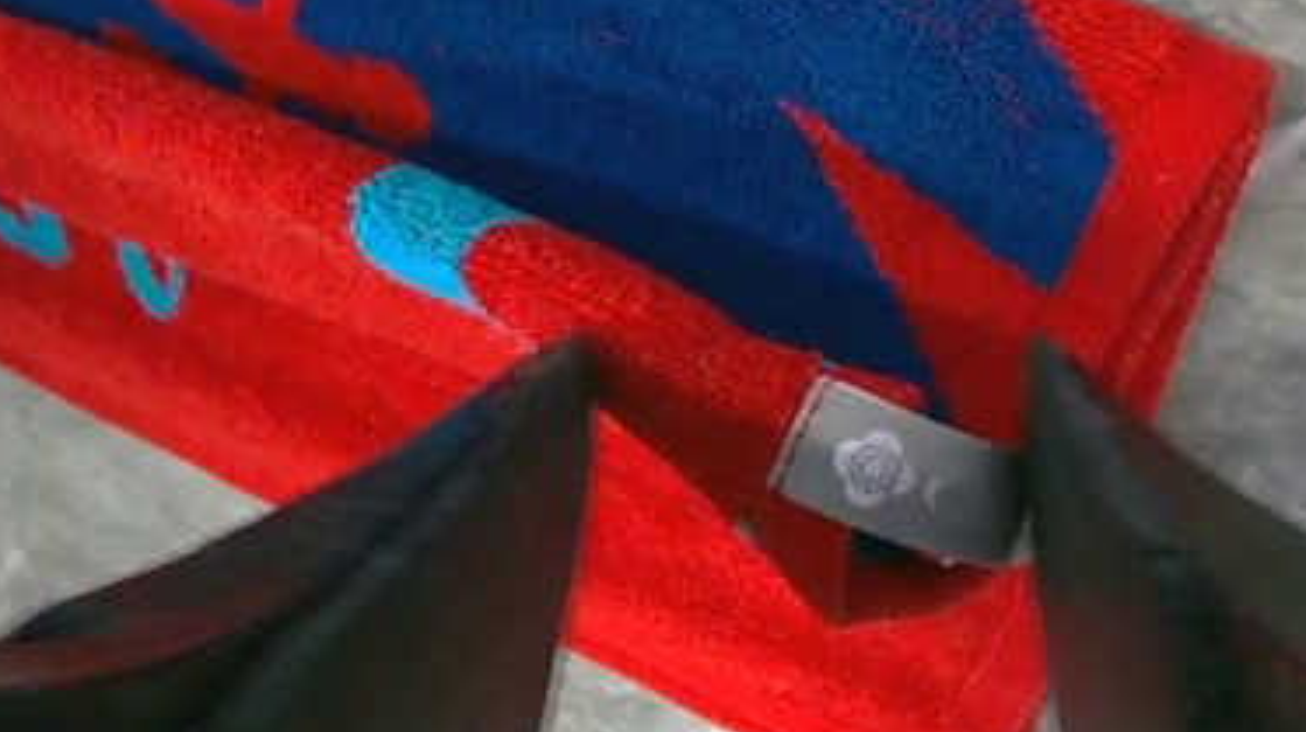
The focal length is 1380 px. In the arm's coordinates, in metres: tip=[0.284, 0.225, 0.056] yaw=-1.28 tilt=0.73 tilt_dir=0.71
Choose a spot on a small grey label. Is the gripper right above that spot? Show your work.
Small grey label: pixel (898, 467)
Spot straight below the gripper: (800, 377)
Offset right in the image ≈ 0.016 m
Offset up in the image ≈ -0.004 m
Image right, in the arm's axes = (cos(yaw), sin(yaw)) = (cos(-1.28), sin(-1.28)) = (0.287, -0.958)
Image up, in the arm's axes = (-sin(yaw), cos(yaw)) = (0.958, 0.287)
Move = offset right × image right + offset up × image up = 0.016 × (0.287, -0.958) + (-0.004) × (0.958, 0.287) = (0.001, -0.016) m
New position = tip + move = (0.284, 0.225) + (0.001, -0.016) = (0.285, 0.209) m
Length of the move = √(0.001² + (-0.016)²) = 0.016 m
Lined up (within 0.02 m)? 0.016 < 0.02, so yes
